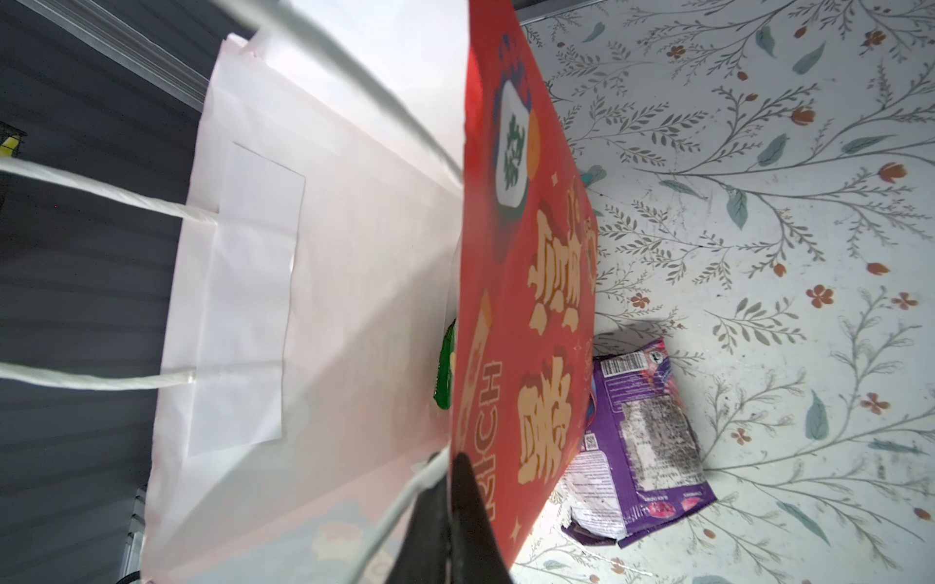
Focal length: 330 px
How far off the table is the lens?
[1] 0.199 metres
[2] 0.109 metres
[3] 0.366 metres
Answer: 3
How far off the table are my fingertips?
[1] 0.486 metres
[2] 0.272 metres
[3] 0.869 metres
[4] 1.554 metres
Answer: 2
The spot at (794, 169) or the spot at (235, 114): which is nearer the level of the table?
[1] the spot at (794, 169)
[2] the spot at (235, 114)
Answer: 1
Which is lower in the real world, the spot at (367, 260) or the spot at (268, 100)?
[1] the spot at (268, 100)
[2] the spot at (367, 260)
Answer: 2
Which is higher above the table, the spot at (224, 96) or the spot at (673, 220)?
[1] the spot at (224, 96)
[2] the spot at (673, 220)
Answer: 1
